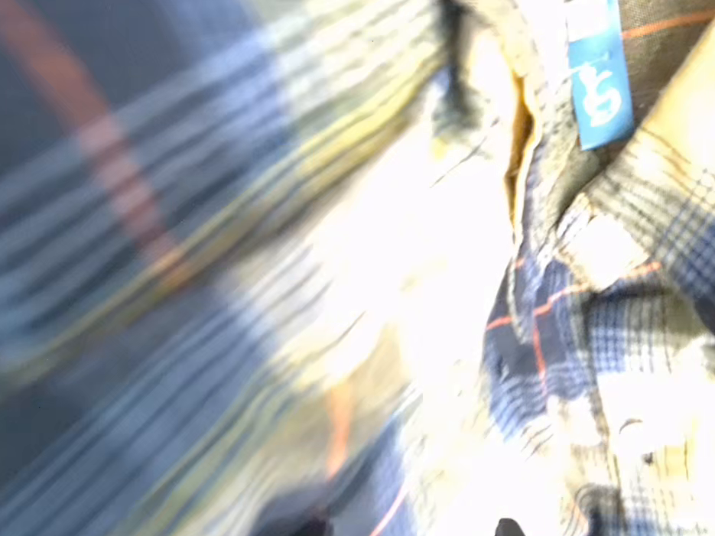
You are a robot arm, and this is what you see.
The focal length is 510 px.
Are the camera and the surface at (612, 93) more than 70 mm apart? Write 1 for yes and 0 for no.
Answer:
1
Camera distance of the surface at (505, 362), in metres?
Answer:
Approximately 0.140 m.
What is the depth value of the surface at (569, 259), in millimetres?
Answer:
Approximately 135 mm.
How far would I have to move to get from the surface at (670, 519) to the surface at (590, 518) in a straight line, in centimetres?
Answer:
Approximately 2.7 cm.
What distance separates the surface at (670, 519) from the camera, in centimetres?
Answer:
Approximately 16.4 cm.
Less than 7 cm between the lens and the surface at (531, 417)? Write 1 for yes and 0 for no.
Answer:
0
